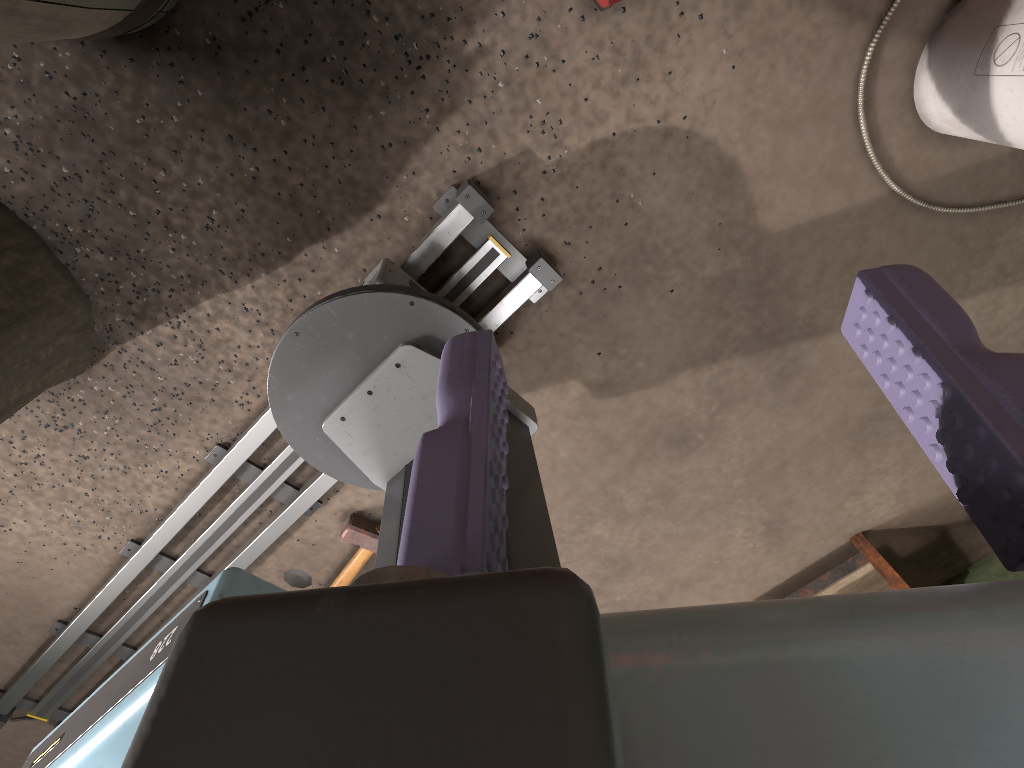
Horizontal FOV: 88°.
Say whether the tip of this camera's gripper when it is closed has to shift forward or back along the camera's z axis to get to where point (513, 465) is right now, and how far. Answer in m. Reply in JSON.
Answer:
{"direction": "forward", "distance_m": 0.726}

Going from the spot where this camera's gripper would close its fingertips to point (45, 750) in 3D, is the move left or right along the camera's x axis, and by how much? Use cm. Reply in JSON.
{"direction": "left", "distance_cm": 38.9}

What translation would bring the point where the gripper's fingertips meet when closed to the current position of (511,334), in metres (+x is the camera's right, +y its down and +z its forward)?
(0.001, -0.107, 1.098)

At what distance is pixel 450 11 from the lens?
0.90m

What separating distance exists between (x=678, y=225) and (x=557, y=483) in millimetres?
733

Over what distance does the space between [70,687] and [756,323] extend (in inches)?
88.93

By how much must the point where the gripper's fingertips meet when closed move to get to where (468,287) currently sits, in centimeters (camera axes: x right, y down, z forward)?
(-9.0, -19.8, 100.3)

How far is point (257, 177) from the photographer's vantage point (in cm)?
99.7

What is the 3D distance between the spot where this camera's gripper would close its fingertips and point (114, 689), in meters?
0.48

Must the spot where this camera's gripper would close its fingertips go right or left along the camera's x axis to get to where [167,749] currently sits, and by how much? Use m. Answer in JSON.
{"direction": "left", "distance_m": 0.019}

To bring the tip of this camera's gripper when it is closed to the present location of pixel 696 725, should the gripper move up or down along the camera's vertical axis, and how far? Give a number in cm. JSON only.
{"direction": "down", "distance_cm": 3.6}

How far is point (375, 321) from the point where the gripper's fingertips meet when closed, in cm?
82.2

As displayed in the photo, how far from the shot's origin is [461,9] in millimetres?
899

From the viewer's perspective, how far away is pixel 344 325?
899 mm

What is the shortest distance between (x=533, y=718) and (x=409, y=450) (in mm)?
1021

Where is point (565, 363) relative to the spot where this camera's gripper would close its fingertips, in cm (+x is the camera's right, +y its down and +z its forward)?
(13.0, -4.3, 115.2)

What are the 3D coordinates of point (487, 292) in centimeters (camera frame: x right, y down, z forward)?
(-5.4, -20.0, 116.0)

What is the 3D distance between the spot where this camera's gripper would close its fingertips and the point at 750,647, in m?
0.08

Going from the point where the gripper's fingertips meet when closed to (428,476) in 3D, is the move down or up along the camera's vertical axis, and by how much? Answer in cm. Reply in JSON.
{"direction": "down", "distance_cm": 2.2}

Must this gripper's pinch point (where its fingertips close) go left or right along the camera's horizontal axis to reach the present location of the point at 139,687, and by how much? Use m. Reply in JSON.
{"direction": "left", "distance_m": 0.259}
